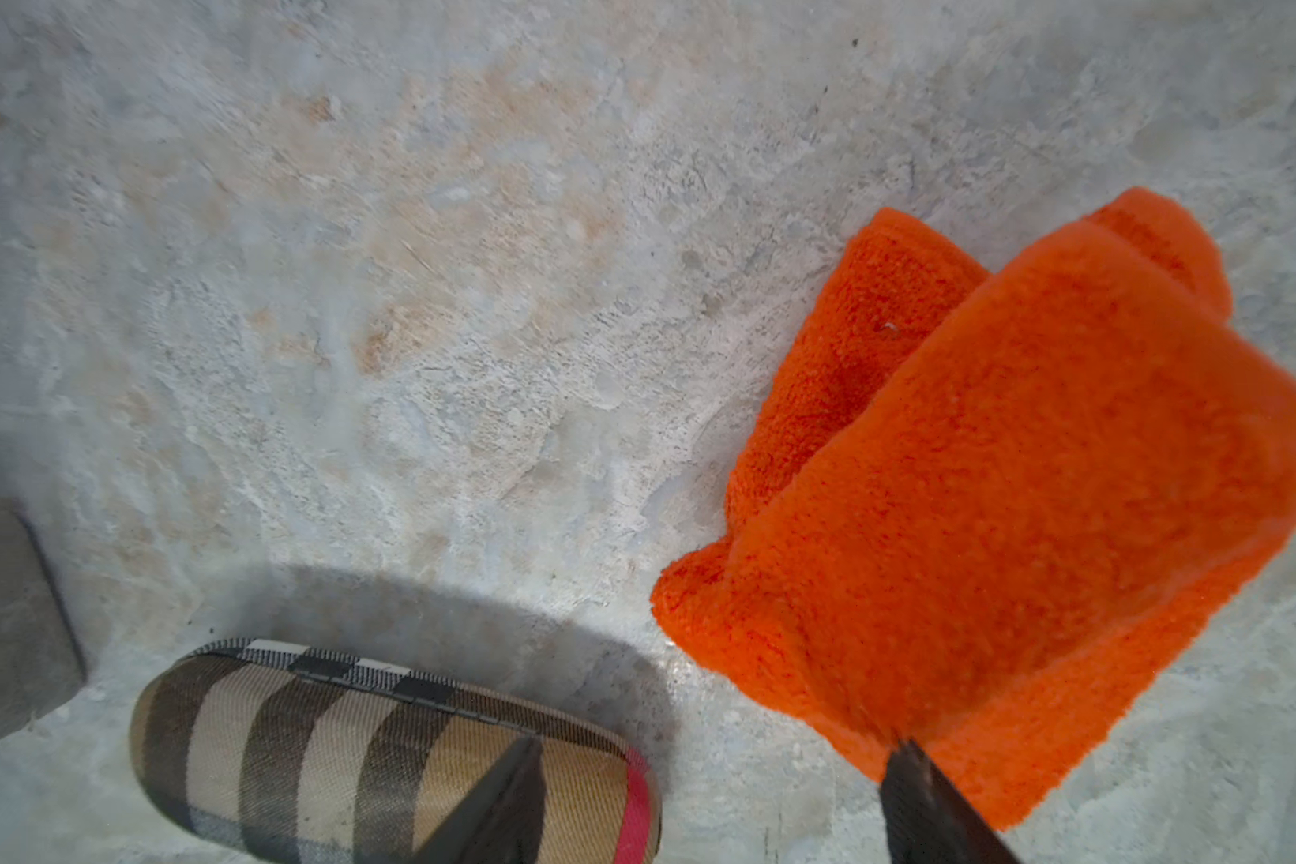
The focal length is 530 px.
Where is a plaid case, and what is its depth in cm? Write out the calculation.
Pixel: (302, 753)
Edge pixels: (134, 714), (657, 845)
Size in pixels = √((657 − 134)² + (845 − 714)²) = 539 px
True size ≈ 16.0 cm
Depth = focal length × true size ÷ size in pixels = 530 × 16.0 ÷ 539 = 15.7 cm
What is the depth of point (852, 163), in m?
0.154
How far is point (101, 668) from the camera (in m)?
0.189
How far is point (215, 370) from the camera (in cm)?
16.7
